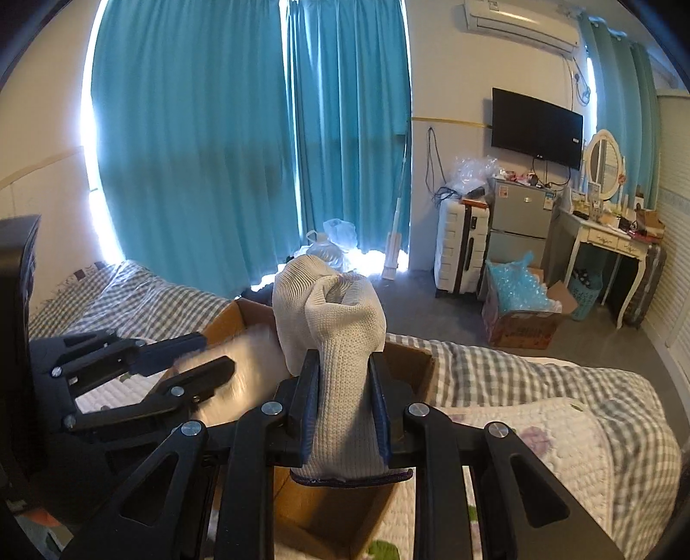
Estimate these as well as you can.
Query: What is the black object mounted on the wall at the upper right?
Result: It is a flat-screen television.
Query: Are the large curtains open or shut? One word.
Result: Shut
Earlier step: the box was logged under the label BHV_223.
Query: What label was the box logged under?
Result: The box was logged under the label BHV_223.
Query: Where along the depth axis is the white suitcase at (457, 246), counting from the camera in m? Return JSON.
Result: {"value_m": 1.46}
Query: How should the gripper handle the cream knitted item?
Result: Keep a gentle but firm hold on the fabric so it doesn't slip or stretch, then lower it before letting go.
